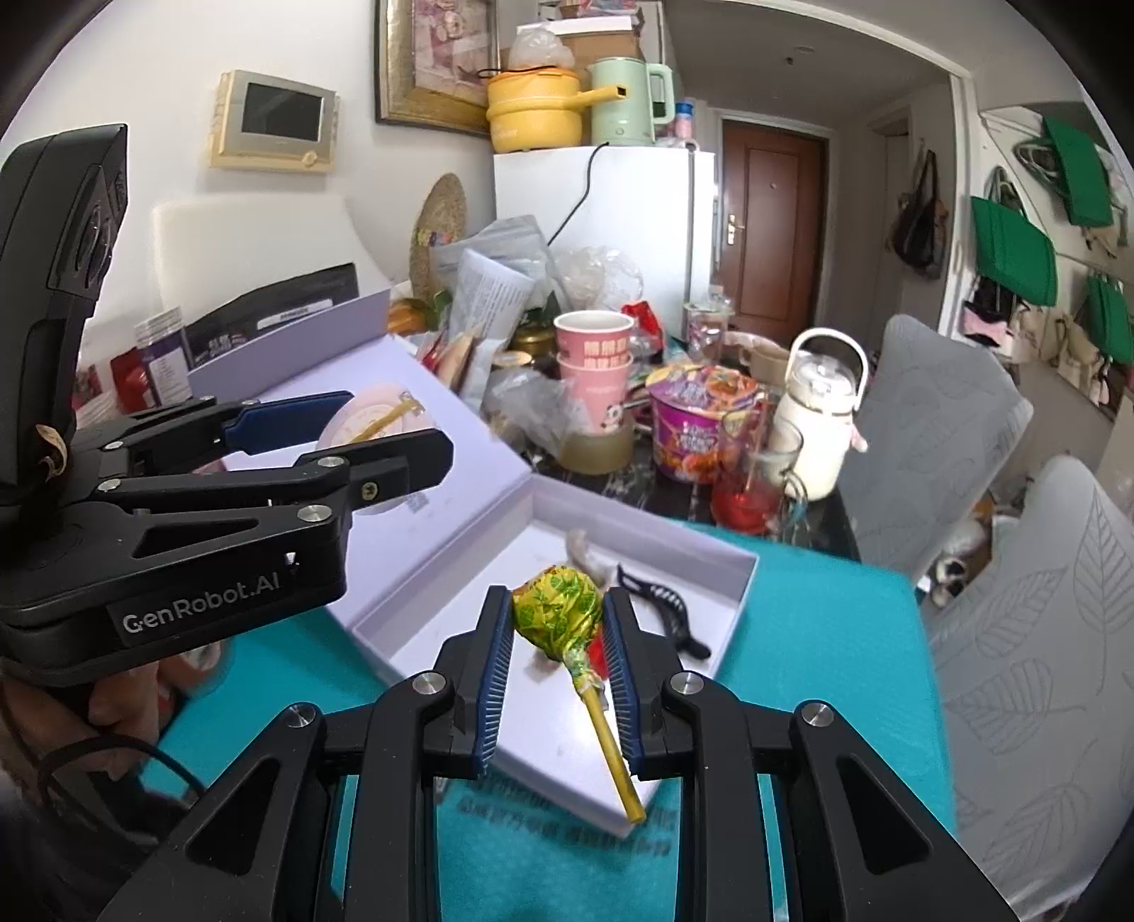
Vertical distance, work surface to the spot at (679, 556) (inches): 0.9
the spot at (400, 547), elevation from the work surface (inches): 2.6
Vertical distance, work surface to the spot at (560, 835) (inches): 0.0
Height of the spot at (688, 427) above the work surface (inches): 2.3
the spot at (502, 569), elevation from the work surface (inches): 0.0
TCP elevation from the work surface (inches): 7.2
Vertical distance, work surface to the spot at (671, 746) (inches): 8.6
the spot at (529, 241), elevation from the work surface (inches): 9.1
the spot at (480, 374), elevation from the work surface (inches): 4.5
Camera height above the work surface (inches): 11.5
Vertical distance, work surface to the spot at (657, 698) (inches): 8.6
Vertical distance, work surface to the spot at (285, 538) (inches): 9.7
